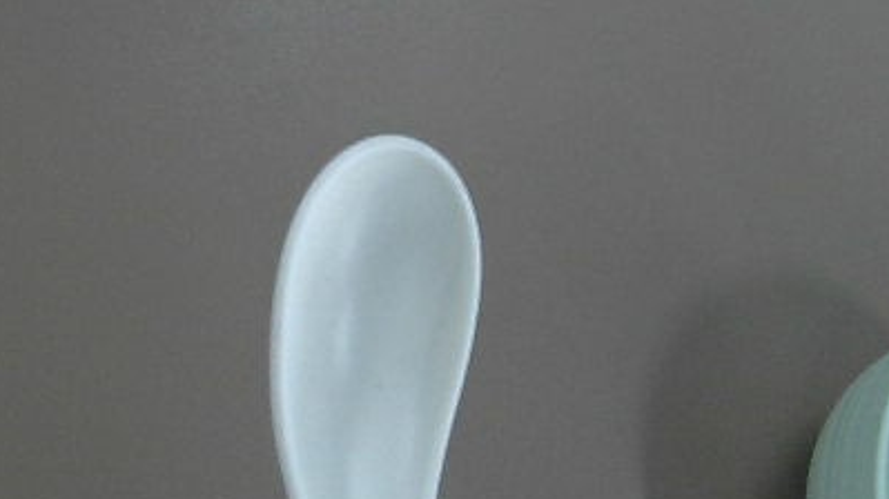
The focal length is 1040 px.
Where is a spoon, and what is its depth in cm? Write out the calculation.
Position in the image: (379, 272)
Edges: (272, 409), (448, 431)
Size in pixels = √((448 − 272)² + (431 − 409)²) = 177 px
Physical size ≈ 3.0 cm
Distance from the camera = focal length × physical size / size in pixels = 1040 × 3.0 / 177 = 17.6 cm
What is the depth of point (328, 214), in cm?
18.5
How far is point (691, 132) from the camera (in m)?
0.37
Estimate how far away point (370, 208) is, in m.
0.19
